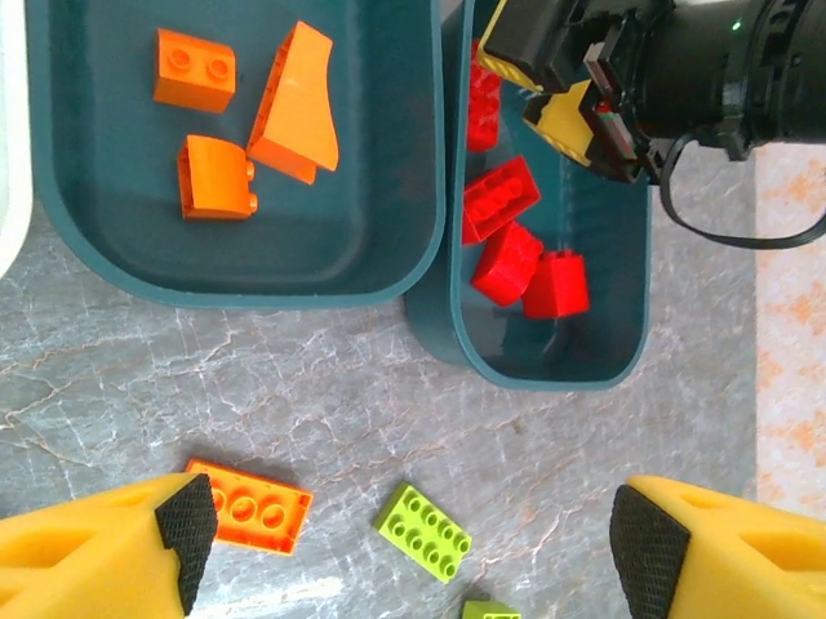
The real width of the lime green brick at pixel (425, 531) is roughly 3.2 cm.
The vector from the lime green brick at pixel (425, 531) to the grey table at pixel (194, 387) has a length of 15.9 cm.
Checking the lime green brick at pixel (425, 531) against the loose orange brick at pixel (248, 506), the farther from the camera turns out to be the lime green brick.
